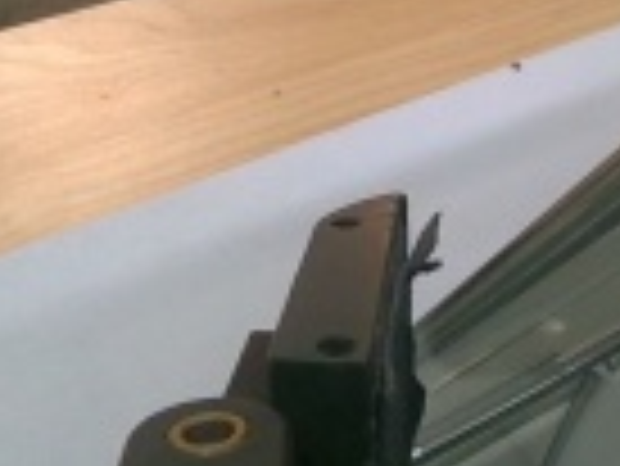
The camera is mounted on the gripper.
Input: Camera distance of pixel column 314, row 169? Reply in plain English.
Output: 25.7 cm.
Input: need distance pixel column 101, row 409 to pixel column 33, row 418
Reply in plain English.
Output: It comes to 1.3 cm.
Input: Estimate the true distance between pixel column 47, row 56 and pixel column 314, row 169. Reply in plain English.
Output: That's roughly 10.3 cm.
